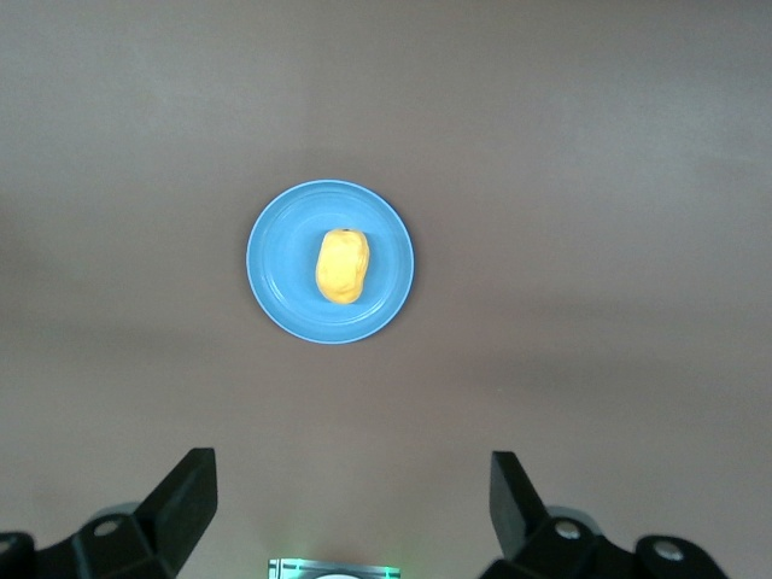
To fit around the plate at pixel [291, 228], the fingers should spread 20cm.
